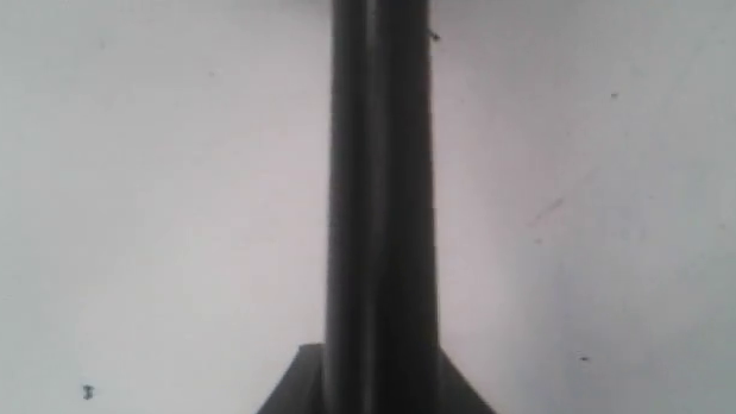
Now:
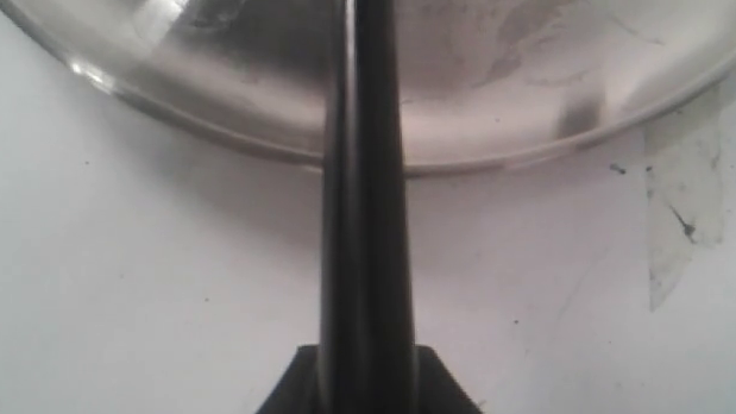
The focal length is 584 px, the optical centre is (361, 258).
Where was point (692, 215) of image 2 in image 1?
out of view
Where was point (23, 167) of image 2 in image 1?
out of view
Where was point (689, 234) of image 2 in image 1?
out of view
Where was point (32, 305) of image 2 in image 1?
out of view
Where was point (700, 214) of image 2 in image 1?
out of view
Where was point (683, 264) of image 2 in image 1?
out of view
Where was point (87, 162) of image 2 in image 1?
out of view
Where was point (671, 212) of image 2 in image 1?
out of view
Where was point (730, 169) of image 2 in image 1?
out of view
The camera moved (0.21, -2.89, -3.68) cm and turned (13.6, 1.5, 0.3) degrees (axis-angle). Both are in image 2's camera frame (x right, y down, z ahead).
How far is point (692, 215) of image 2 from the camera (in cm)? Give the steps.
Same point in image 1: out of view, so can't triangulate
Depth by eye ≈ 15.2 cm
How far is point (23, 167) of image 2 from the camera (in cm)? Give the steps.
Same point in image 1: out of view, so can't triangulate
Depth by eye ≈ 14.9 cm
